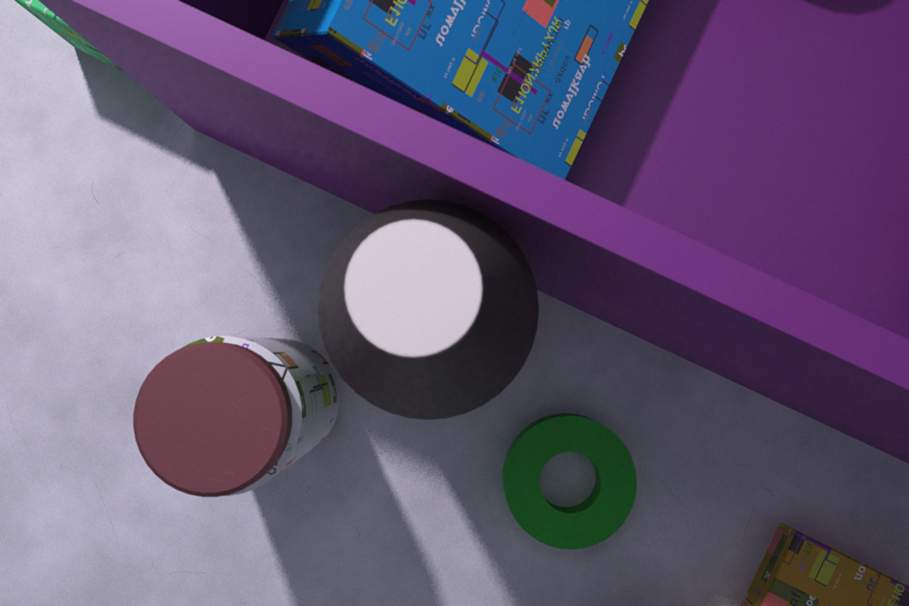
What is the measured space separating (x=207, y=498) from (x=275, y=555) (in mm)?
49

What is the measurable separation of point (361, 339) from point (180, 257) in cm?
25.9

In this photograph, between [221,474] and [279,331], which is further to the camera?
[279,331]

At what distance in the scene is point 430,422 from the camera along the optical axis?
0.498 m

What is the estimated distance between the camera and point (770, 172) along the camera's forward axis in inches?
19.74

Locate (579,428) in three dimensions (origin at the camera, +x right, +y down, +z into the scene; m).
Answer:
(0.065, 0.066, 0.479)

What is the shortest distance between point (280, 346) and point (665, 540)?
0.776 feet

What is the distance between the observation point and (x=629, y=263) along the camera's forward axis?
11.34 inches

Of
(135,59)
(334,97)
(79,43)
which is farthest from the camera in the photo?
(79,43)

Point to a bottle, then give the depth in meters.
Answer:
[428, 309], 0.200 meters

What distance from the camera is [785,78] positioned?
1.653ft

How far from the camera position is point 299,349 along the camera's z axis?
0.446 metres

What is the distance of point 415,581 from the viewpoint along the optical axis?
1.622 feet

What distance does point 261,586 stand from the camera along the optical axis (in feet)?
1.621

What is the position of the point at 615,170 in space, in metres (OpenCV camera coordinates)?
(0.088, -0.072, 0.502)

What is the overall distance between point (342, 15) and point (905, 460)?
36.9cm

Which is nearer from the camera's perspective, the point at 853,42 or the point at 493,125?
the point at 493,125

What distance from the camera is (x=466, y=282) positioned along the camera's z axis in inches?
7.88
